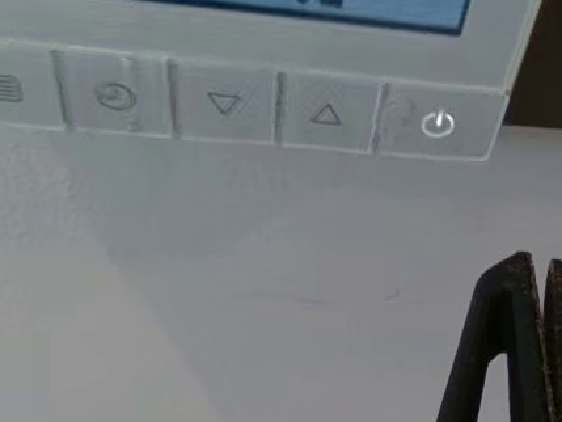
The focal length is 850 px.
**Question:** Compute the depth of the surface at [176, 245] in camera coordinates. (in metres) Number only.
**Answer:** 0.191

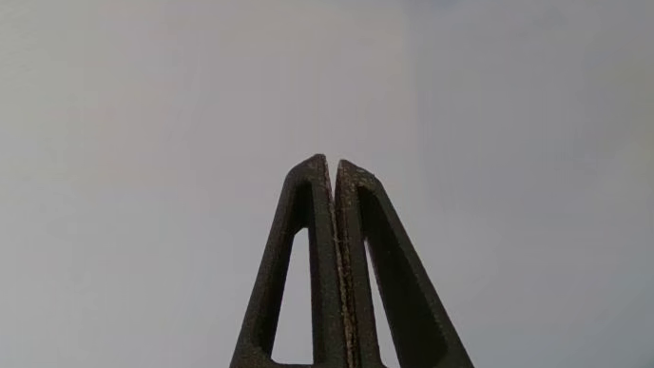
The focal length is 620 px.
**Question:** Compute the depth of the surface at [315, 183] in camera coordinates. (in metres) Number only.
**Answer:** 0.113

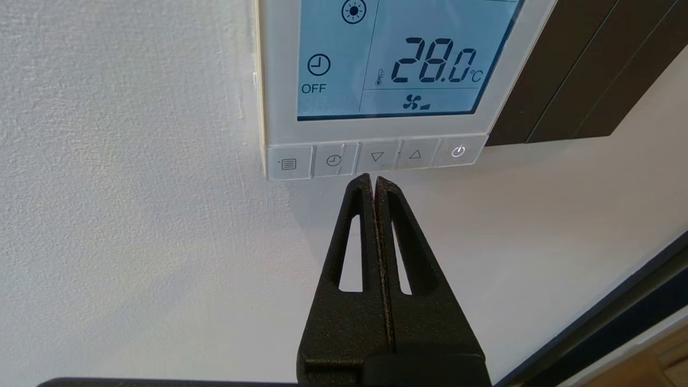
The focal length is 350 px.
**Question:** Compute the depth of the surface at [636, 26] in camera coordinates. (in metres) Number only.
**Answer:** 0.126

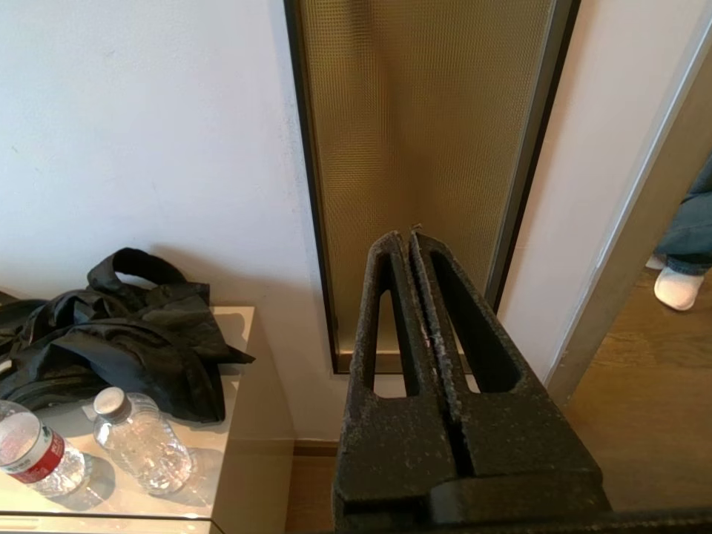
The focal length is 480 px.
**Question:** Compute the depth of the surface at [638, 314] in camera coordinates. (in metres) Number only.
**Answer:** 1.484

